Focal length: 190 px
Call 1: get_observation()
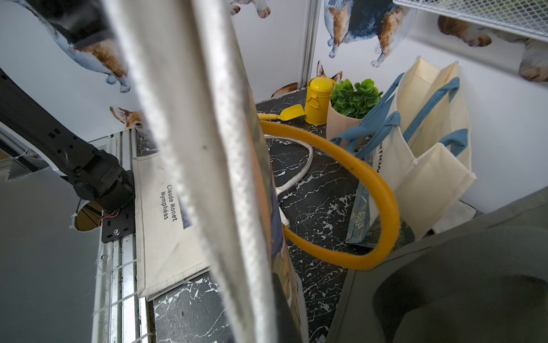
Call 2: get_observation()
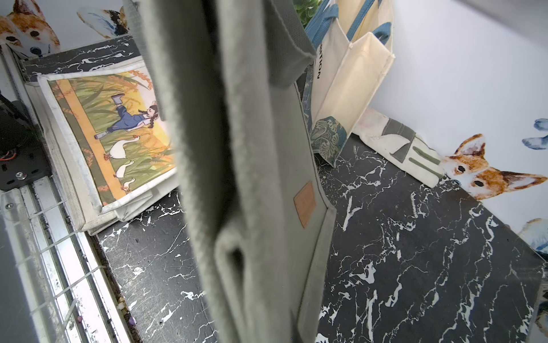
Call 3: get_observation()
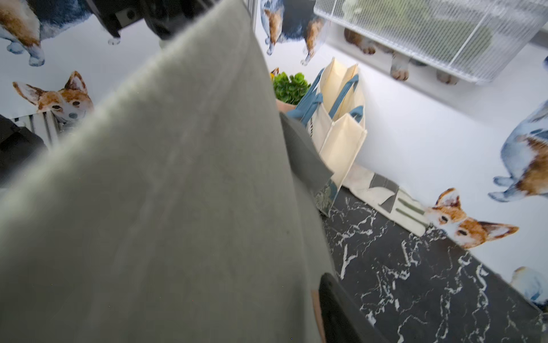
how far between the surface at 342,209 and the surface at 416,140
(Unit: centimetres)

approx. 26.9 cm

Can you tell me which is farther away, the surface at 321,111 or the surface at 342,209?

the surface at 342,209

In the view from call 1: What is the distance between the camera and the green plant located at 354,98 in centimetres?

approx. 48.1 cm

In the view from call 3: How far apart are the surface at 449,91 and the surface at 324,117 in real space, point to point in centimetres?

approx. 32.8 cm

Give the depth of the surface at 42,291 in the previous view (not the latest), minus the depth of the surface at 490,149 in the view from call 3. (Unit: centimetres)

-14.1 cm

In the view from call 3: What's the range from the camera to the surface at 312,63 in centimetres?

approx. 67.3 cm

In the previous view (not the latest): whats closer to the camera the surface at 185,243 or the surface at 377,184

the surface at 185,243

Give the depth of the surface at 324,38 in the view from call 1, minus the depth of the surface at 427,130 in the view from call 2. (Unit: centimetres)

19.3 cm

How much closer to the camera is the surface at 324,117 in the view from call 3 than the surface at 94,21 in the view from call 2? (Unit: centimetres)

18.7 cm

